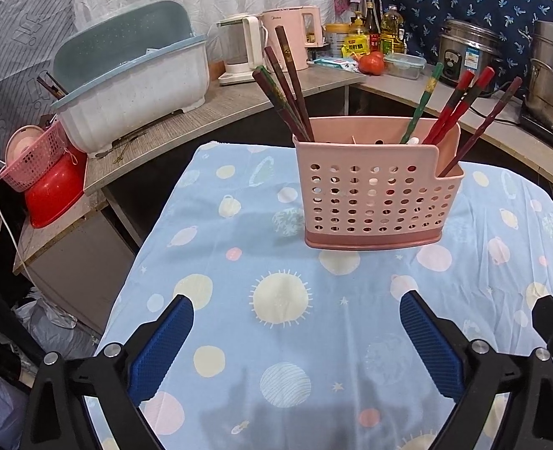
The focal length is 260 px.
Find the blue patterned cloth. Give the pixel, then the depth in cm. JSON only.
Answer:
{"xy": [286, 324], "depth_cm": 25.7}

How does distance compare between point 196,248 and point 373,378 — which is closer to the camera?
point 373,378

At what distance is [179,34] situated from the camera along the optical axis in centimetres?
54.7

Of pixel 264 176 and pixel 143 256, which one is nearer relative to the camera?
pixel 143 256

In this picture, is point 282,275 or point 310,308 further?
point 282,275

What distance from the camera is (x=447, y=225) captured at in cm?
30.6

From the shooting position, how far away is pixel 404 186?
0.774 feet

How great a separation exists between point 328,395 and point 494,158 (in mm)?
662

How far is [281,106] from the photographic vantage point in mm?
193

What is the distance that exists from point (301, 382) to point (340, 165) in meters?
0.21

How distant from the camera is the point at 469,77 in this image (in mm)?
142

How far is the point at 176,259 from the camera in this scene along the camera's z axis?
0.33 metres

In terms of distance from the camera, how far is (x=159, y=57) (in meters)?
0.43

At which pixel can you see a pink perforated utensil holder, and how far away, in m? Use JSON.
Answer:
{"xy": [378, 190], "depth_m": 0.244}

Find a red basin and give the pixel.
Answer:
(53, 194)

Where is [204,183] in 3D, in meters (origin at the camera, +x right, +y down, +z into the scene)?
(-0.125, -0.072, 0.430)

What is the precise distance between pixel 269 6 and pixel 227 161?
775 mm

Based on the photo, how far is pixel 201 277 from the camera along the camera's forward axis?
0.31 m

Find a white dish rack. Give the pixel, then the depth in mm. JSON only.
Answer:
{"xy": [126, 81], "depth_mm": 423}

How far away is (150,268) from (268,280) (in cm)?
16.9

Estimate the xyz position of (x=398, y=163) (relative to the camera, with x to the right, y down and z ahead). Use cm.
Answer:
(11.3, -5.7, 21.7)
